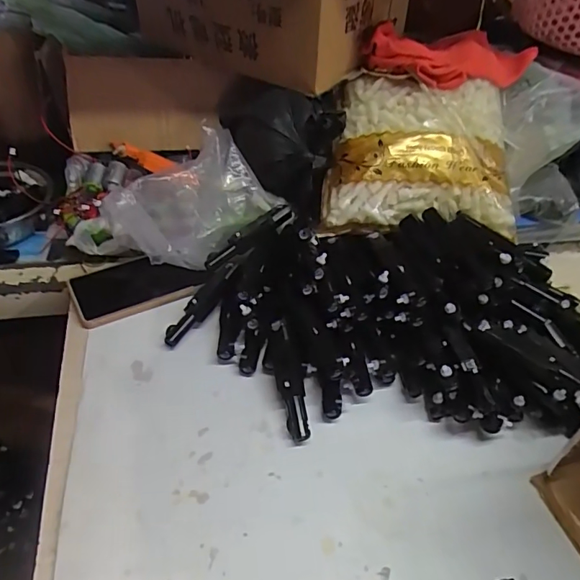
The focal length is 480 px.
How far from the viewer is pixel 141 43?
2.314 ft

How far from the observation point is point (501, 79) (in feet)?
1.956

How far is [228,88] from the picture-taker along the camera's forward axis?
61.9cm

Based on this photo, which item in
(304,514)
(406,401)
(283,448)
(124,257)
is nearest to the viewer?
(304,514)

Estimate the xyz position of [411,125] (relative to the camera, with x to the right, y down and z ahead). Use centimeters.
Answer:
(13.7, -18.6, 54.0)

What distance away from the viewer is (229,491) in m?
0.407

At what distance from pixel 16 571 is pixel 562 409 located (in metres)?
0.884

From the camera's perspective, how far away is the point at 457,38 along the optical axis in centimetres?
58.2

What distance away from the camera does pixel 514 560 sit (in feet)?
1.284

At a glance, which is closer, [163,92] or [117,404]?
[117,404]

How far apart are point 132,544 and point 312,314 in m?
0.256

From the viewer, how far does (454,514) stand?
0.414 metres

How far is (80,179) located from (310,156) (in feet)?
0.935

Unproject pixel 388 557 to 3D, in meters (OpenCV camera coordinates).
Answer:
(0.079, 0.215, 0.383)

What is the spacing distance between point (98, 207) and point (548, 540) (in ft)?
1.858

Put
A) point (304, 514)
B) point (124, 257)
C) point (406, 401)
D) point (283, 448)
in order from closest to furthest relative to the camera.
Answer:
point (304, 514)
point (283, 448)
point (406, 401)
point (124, 257)

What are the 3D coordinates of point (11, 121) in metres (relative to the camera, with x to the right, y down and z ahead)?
(-0.368, -0.223, 0.629)

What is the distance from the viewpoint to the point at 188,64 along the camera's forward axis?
0.649 meters

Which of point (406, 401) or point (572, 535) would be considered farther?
point (406, 401)

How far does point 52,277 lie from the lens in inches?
22.07

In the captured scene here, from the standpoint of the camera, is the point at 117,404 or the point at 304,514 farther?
the point at 117,404

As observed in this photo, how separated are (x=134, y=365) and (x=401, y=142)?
377mm

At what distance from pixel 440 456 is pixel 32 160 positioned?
0.615 meters
